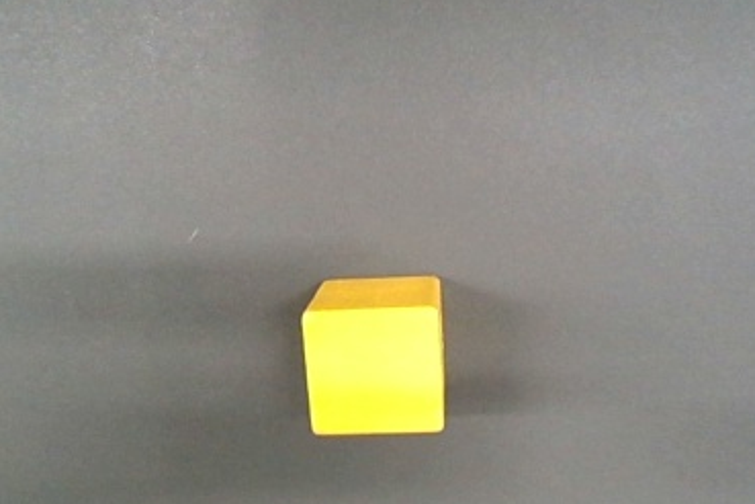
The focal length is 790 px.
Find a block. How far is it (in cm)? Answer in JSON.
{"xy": [373, 328], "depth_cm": 28.0}
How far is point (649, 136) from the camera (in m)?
0.315
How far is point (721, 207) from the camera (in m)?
0.319
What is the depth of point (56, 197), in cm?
33.3
